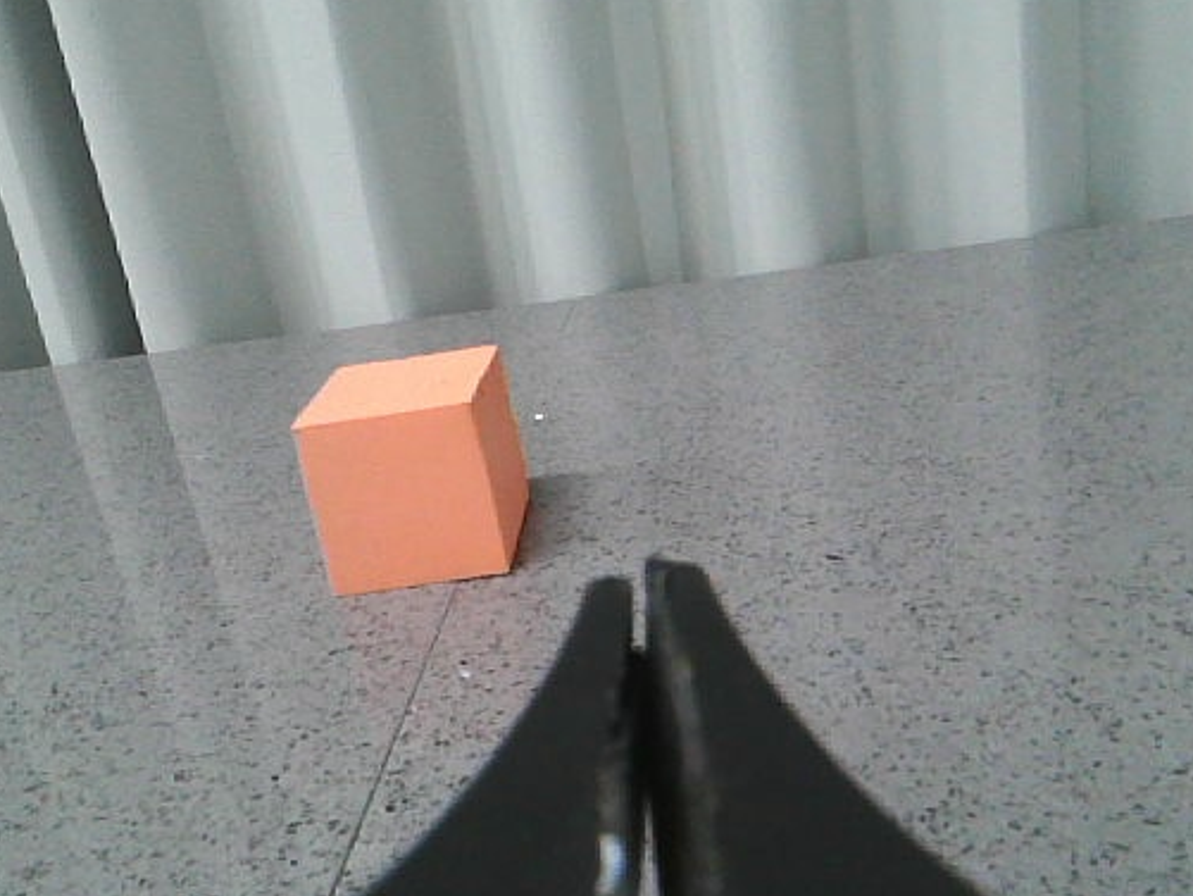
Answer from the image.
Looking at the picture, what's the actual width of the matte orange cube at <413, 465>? 7.9 cm
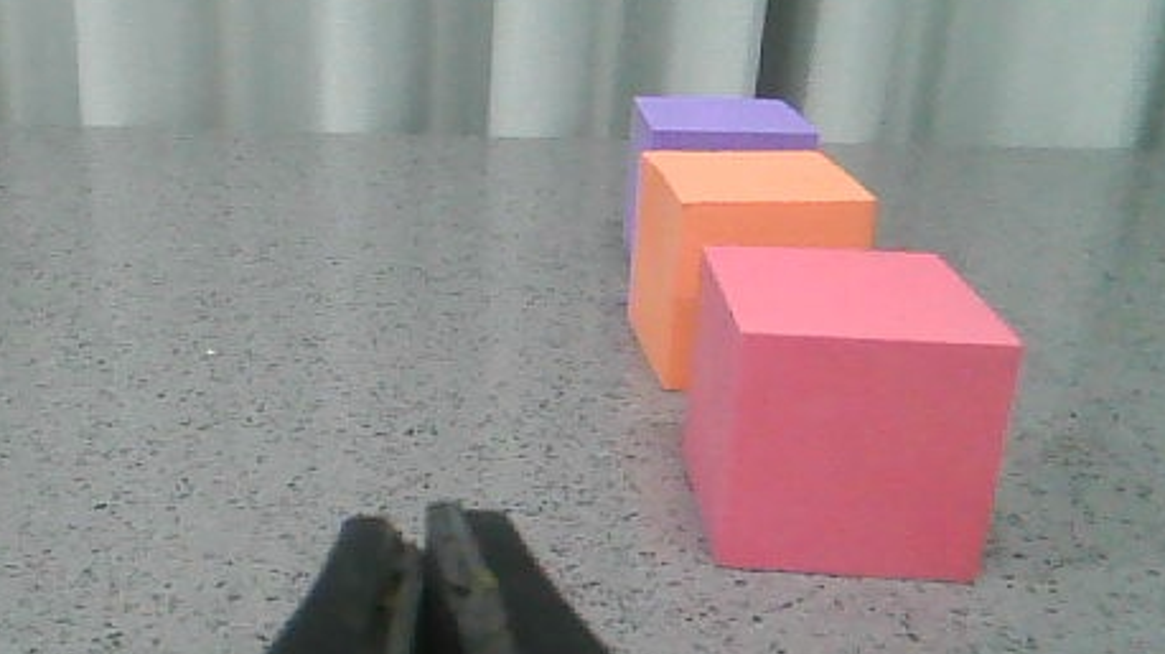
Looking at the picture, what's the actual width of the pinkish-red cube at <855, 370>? 7.6 cm
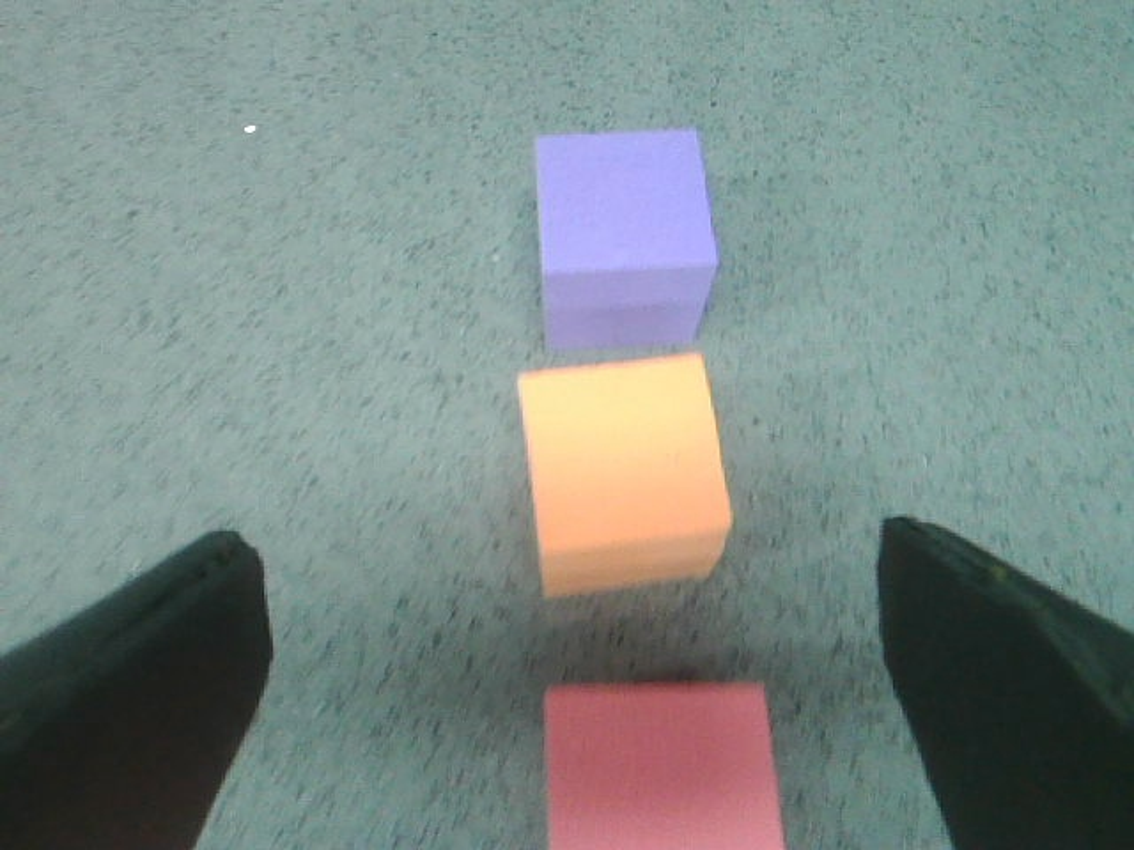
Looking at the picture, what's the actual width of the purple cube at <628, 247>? 5.9 cm
